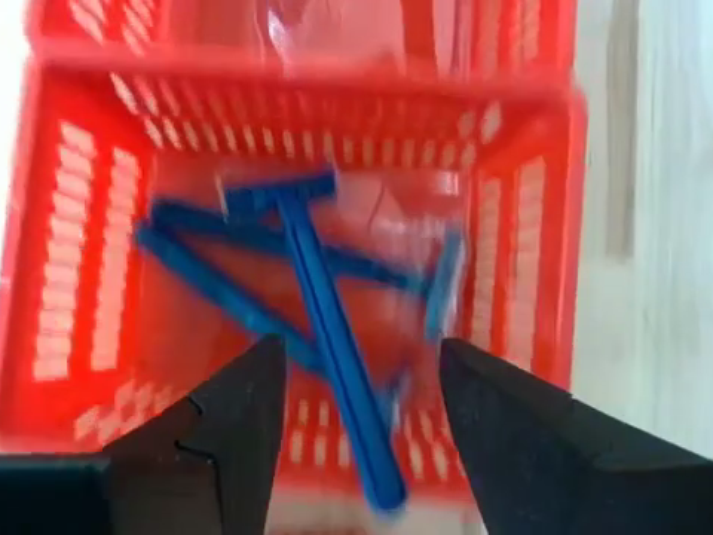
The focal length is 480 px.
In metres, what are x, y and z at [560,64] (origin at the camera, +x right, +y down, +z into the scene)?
(0.056, -0.056, 0.136)

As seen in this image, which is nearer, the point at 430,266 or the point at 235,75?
the point at 235,75

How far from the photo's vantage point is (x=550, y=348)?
131 millimetres

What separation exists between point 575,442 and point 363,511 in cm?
13.8

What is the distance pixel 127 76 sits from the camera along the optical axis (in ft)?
0.445

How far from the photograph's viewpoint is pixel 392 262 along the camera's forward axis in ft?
0.594

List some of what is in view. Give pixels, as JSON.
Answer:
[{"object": "red mesh basket", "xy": [49, 297]}]

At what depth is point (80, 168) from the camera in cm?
14.6

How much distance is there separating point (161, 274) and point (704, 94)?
0.219 meters

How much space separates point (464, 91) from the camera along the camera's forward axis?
13.5 centimetres

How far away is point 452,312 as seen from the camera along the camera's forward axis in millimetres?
180

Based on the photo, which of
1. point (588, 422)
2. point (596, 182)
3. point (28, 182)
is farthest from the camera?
point (596, 182)

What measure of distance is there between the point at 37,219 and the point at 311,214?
0.089 meters

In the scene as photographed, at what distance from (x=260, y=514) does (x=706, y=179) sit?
202 millimetres

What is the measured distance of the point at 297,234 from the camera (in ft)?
0.556

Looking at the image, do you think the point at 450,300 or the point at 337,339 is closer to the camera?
the point at 337,339

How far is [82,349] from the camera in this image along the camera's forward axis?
151 millimetres

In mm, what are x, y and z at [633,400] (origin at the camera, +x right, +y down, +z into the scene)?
(105, 51, 190)
